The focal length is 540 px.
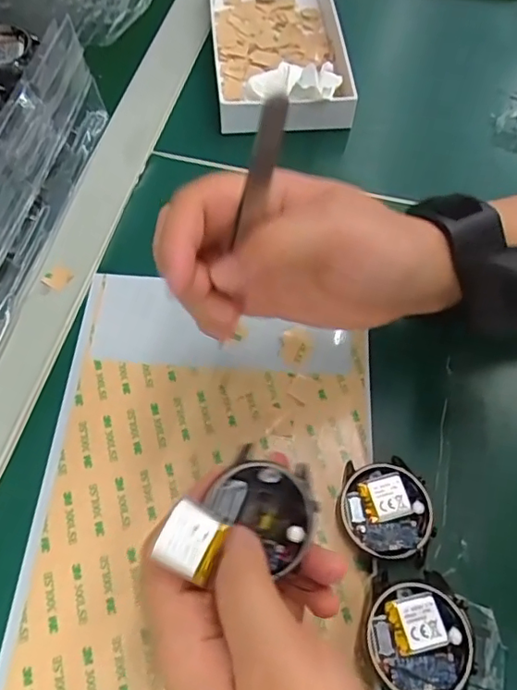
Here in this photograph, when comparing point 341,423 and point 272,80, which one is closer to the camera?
point 341,423

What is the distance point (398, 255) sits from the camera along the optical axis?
23.0 cm

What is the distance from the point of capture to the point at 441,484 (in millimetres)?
283

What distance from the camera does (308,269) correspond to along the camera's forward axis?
0.221 m

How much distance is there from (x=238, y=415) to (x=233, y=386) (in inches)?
0.70

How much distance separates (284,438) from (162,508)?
0.238 ft

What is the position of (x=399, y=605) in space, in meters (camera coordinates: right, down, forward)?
(0.062, 0.115, 0.242)

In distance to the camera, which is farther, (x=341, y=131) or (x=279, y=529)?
(x=341, y=131)

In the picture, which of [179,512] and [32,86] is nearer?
[179,512]

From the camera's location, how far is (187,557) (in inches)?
7.68

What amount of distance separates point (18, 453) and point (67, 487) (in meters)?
0.038

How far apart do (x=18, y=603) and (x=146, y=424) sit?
101 millimetres

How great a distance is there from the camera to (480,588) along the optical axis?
260 mm

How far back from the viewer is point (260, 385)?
307 millimetres

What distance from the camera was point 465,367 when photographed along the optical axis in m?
0.309

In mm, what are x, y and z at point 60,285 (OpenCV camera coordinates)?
(-123, -37, 335)

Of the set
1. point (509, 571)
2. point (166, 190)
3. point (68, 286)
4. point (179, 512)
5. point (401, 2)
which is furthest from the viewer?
point (401, 2)

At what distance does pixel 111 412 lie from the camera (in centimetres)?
29.8

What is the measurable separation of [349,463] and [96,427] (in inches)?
5.35

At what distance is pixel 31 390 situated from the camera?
306 millimetres

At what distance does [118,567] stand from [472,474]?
18.4 centimetres

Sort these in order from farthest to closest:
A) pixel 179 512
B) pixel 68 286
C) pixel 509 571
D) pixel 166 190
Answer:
1. pixel 166 190
2. pixel 68 286
3. pixel 509 571
4. pixel 179 512

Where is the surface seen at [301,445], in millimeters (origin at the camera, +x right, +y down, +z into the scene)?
(23, 54, 292)
